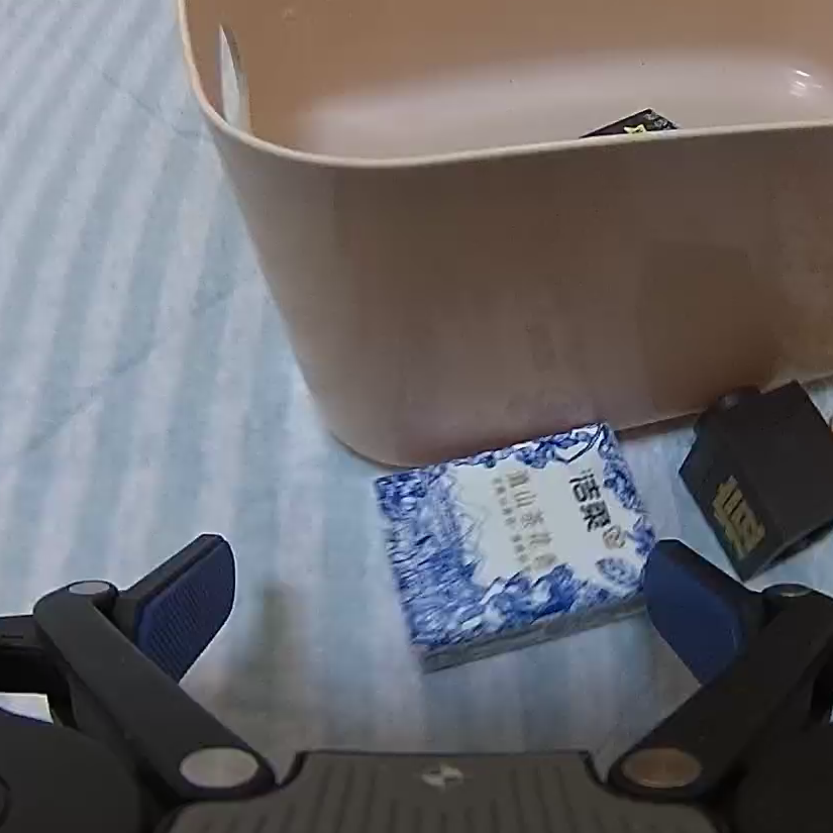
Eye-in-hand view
Setting something down next to the blue-and-white floral tissue pack at (517, 544) but not between the black cube at (769, 476) and the blue-and-white floral tissue pack at (517, 544), which side of the blue-and-white floral tissue pack at (517, 544) should it go, left or right?
Answer:
left
Pulling the black cube at (769, 476) to centre it in the picture: is the trailing edge its right or left side?
Answer:
right
